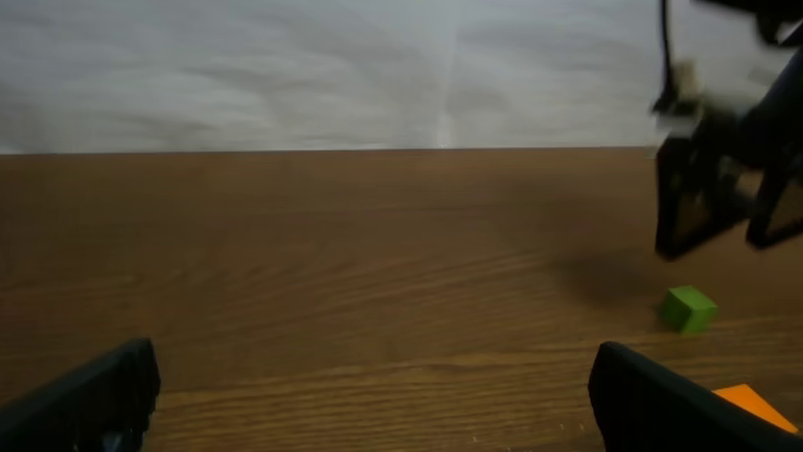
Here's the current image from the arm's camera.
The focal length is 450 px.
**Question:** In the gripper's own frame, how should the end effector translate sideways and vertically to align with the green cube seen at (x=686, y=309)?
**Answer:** 24.6 cm right / 16.6 cm down.

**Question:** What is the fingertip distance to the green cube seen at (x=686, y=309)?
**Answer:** ~37.7 cm.

